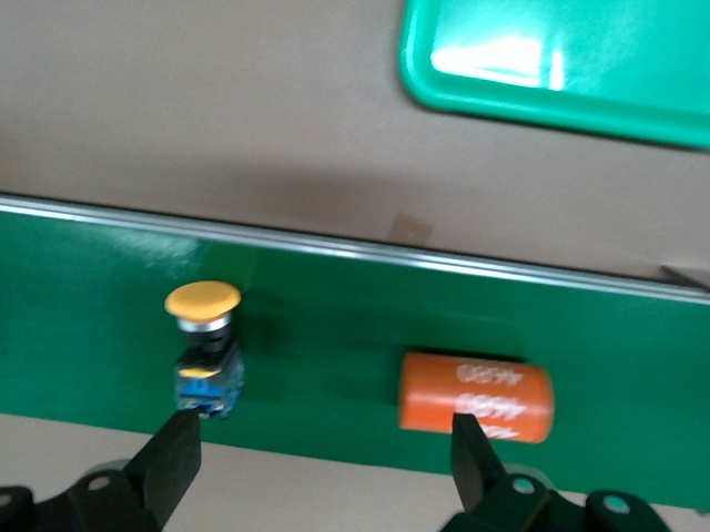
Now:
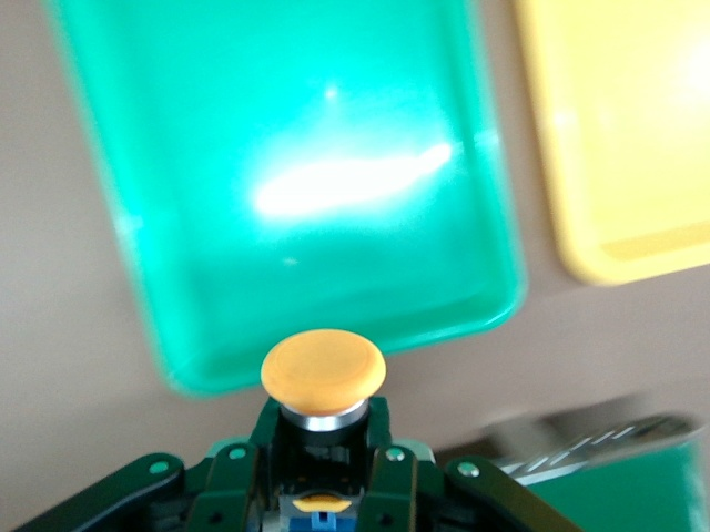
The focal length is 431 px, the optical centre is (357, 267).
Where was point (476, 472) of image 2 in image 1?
on the gripper
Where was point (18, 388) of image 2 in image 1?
[209, 27]
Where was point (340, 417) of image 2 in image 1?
moved
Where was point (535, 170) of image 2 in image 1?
out of view
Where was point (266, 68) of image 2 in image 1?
out of view
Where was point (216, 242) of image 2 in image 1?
out of view
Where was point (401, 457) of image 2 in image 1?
on the gripper
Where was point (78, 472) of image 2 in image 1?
[237, 149]
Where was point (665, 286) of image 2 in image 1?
out of view
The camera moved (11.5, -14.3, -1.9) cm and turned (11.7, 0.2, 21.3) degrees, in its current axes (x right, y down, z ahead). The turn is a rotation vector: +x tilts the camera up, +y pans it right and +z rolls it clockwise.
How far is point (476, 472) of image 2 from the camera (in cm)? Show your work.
Same point in image 1: it moves with the camera, so can't triangulate
Depth by eye ≈ 10.6 cm
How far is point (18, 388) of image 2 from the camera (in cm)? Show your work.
Same point in image 1: (209, 27)
Lens distortion: small
Without the rotation = (209, 27) rotated by (-11.7, -0.2, -21.3) degrees = (162, 193)
Parallax in y = 193 − 388 = -195 px
Pixels from centre = 193 − 267 = -74 px
Depth = (focal length × move down − pixels from centre × move ahead) / parallax = (431 × (-14.3) − (-74) × (-1.9)) / (-195) = (-6163.3 − 140.6) / (-195) = -6303.9 / (-195) = 32.3 cm
